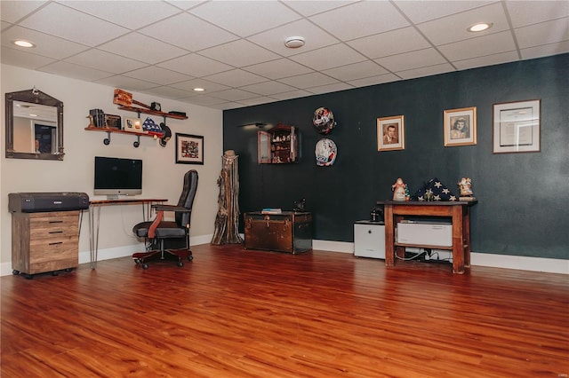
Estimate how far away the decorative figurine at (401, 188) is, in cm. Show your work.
Edges: (400, 177), (400, 201)
Real span ≈ 31.8 cm
Apparent span = 201 - 177 = 24 px
Focal length ≈ 380 px
Distance = focal length · real span / apparent span = 380 · 31.8 / 24 = 503.5 cm
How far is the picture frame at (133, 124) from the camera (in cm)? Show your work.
Edges: (123, 125), (142, 125)
Real span ≈ 29.0 cm
Apparent span = 142 - 123 = 19 px
Distance = focal length · real span / apparent span = 380 · 29.0 / 19 = 580.0 cm
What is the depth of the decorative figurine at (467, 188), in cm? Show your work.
Edges: (466, 177), (466, 200)
Real span ≈ 29.9 cm
Apparent span = 200 - 177 = 23 px
Distance = focal length · real span / apparent span = 380 · 29.9 / 23 = 494.0 cm
